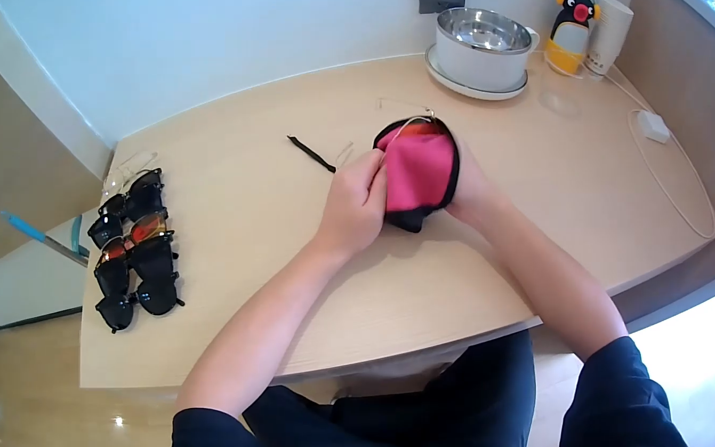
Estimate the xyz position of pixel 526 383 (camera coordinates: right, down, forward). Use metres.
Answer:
(0.334, 0.300, 0.518)

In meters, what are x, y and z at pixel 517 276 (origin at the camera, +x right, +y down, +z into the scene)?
(0.174, 0.054, 0.321)

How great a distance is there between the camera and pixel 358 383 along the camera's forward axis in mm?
931

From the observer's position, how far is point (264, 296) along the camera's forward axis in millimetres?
307

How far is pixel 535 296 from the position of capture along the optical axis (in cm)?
30.6

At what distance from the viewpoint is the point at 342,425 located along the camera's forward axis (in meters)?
0.572

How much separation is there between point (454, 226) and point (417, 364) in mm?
752

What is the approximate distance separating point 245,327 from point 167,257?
17.1cm

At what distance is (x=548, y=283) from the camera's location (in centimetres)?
29.5

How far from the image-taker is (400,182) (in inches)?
12.15

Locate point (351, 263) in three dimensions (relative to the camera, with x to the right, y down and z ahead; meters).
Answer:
(-0.006, 0.044, 0.361)

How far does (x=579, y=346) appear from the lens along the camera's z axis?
0.275 metres

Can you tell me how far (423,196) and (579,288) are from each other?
19.1 cm

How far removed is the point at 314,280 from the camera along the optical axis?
32.1 cm

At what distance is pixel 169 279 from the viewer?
1.171 ft
